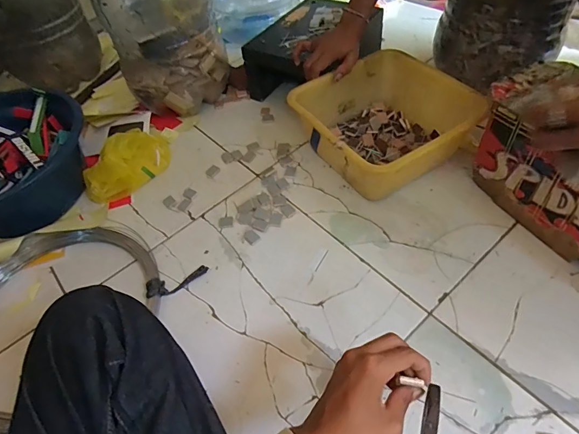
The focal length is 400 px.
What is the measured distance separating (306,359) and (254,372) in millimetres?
73

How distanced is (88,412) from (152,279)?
29.2 centimetres

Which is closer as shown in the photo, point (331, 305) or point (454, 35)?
point (331, 305)

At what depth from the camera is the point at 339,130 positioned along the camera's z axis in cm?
79.0

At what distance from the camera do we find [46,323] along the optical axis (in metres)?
0.393

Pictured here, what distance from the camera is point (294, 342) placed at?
575mm

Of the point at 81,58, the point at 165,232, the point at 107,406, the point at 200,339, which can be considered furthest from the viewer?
the point at 81,58

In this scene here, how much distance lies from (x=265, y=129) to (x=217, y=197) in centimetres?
20.3

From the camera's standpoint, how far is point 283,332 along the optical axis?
1.921 feet

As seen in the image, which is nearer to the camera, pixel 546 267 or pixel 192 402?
pixel 192 402

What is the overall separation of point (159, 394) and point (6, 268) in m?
0.453

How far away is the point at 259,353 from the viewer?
1.862 ft

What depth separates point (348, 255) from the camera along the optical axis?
64.7 centimetres

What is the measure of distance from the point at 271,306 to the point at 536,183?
429 millimetres

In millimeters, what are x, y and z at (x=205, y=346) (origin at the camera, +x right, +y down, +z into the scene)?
(-121, 185, 571)

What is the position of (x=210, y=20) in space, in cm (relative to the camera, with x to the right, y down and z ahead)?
(-16.7, -41.1, 81.0)

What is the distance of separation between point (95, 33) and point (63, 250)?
64.1 centimetres

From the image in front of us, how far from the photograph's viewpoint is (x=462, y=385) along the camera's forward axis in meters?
0.523

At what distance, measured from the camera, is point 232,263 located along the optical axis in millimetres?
657

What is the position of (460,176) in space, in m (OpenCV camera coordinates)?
(0.309, -0.075, 0.735)

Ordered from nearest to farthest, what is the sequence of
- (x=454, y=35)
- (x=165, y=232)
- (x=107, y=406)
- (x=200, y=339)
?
(x=107, y=406)
(x=200, y=339)
(x=165, y=232)
(x=454, y=35)

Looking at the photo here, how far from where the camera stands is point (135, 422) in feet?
1.189

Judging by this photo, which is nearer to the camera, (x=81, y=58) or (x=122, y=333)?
(x=122, y=333)
